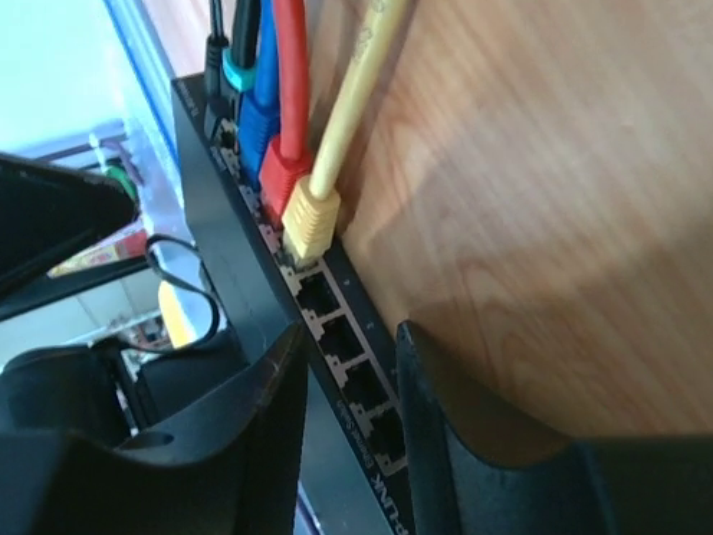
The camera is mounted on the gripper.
<question>how far away is the point at (7, 426) from the camera in this shot
Answer in metres. Return JSON.</question>
<answer>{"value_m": 0.251}</answer>
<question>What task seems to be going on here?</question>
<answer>Plugging or unplugging network cables</answer>
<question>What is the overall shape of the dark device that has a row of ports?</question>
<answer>A long rectangular box</answer>
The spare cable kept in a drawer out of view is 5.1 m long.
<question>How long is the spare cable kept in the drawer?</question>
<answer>5.1 m</answer>
<question>Determine the distance from the yellow plug at (311, 219) to the point at (499, 258). Answer in metres. Return JSON.</question>
<answer>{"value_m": 0.053}</answer>
<question>Depth order question: does the point at (499, 258) come after the yellow plug at (311, 219) going away from the camera? Return JSON.</question>
<answer>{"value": false}</answer>
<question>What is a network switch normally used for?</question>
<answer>Connecting devices to a wired network</answer>
<question>Depth estimate for the red plug at (282, 176), please. Answer in metres. Return JSON.</question>
<answer>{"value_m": 0.140}</answer>
